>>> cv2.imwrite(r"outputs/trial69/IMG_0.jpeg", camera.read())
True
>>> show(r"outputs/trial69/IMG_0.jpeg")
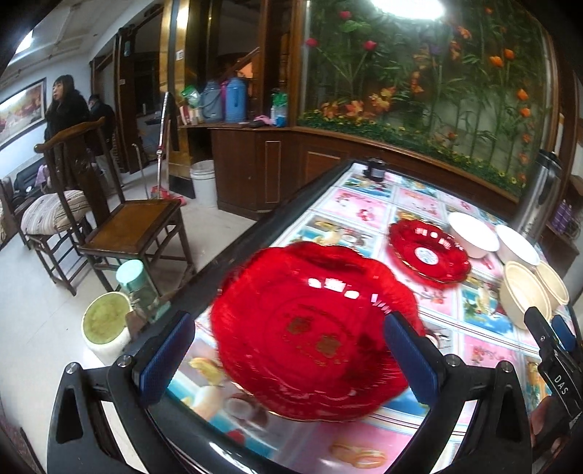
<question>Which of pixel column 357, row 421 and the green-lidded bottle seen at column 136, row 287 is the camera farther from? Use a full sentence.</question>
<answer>Comparing pixel column 357, row 421 with the green-lidded bottle seen at column 136, row 287, the object at greater depth is the green-lidded bottle seen at column 136, row 287.</answer>
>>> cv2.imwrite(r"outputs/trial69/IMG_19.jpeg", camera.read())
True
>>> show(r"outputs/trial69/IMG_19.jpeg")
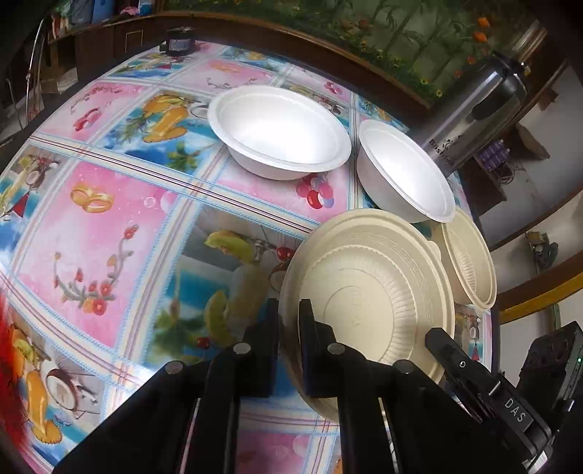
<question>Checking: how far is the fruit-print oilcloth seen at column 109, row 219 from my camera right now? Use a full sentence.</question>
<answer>From the viewpoint of this photo, the fruit-print oilcloth seen at column 109, row 219 is 5.1 in away.</answer>
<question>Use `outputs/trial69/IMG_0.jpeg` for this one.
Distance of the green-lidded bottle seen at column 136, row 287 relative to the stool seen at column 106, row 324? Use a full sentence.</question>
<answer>The segment joining the stool seen at column 106, row 324 and the green-lidded bottle seen at column 136, row 287 has a length of 17.3 in.</answer>
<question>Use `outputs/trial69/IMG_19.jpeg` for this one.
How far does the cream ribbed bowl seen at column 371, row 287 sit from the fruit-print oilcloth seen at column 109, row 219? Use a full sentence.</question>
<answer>The vector from the fruit-print oilcloth seen at column 109, row 219 to the cream ribbed bowl seen at column 371, row 287 has a length of 8.4 in.</answer>
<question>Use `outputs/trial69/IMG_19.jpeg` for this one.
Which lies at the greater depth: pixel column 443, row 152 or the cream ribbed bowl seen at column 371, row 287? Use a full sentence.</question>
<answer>Ranking pixel column 443, row 152 and the cream ribbed bowl seen at column 371, row 287 by depth, the farther comes out as pixel column 443, row 152.</answer>
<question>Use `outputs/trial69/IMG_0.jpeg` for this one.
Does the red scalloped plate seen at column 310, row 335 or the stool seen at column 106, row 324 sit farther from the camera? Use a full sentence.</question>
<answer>Given the red scalloped plate seen at column 310, row 335 and the stool seen at column 106, row 324, the farther one from the lens is the stool.</answer>
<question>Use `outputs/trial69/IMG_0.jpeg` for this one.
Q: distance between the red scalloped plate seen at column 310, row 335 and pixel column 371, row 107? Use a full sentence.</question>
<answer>The distance from the red scalloped plate seen at column 310, row 335 to pixel column 371, row 107 is 53.0 in.</answer>
